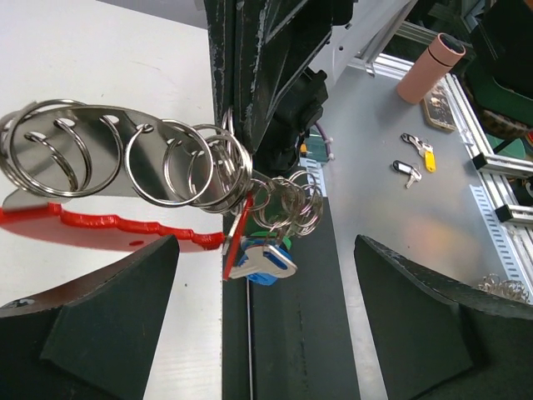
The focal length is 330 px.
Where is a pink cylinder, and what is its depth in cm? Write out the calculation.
Location: (429, 66)
Opposite edges: (418, 59), (441, 78)
Size in the image = sqrt((441 - 418)^2 + (78 - 59)^2) = 30 px
Physical size ≈ 6.2 cm
Distance from the camera = focal length * physical size / size in the image = 330 * 6.2 / 30 = 68.2 cm
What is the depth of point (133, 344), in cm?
10.3
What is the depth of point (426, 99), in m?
0.739
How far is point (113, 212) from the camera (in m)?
0.394
